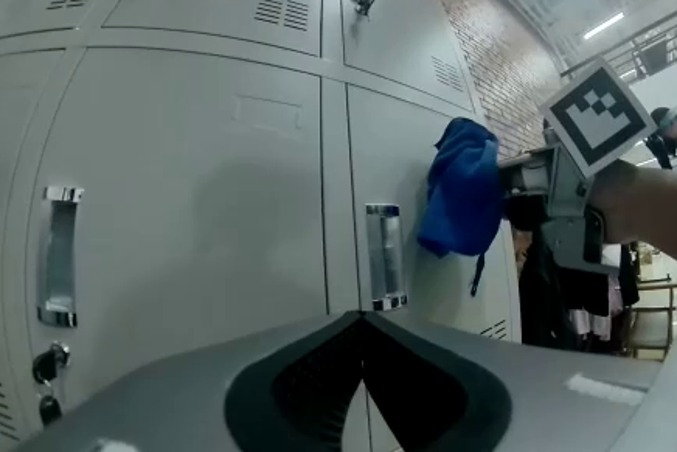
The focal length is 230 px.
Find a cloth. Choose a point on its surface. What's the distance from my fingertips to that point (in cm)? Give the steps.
Where the fingertips would meet: pixel (378, 308), depth: about 11.0 cm
Cloth: pixel (463, 185), depth: about 20.6 cm
Ahead = object depth - fingertip depth = 20.6 - 11.0 = 9.6 cm
Right of the fingertips: about 8.5 cm
Down from the fingertips: about -6.8 cm
Straight-line distance = sqrt(ahead^2 + right^2 + down^2) = sqrt(9.6^2 + 8.5^2 + (-6.8)^2) = 14.5 cm
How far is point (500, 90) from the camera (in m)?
2.08
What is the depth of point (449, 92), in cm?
37.1
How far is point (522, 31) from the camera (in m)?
3.18
